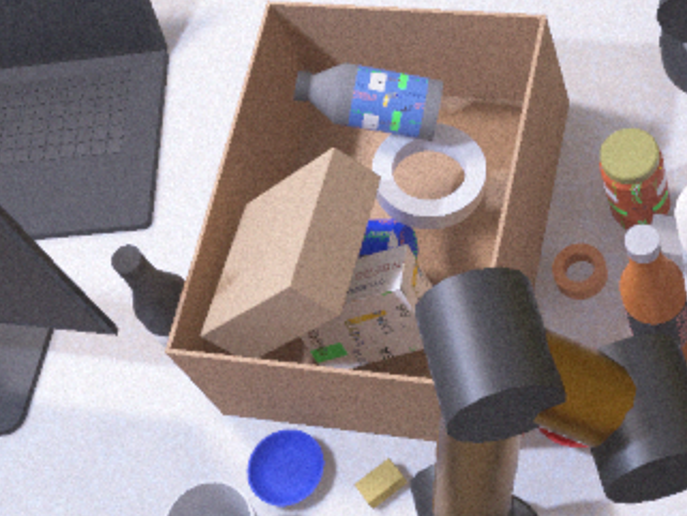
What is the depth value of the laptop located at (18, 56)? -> ~1.94 meters
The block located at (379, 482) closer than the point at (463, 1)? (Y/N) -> Y
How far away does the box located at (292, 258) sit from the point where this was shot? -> ~1.46 meters
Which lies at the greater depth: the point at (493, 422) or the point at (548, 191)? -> The point at (548, 191)
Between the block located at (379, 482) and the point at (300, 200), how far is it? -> ~0.29 meters
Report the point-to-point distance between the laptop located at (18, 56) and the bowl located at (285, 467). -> ~0.63 meters
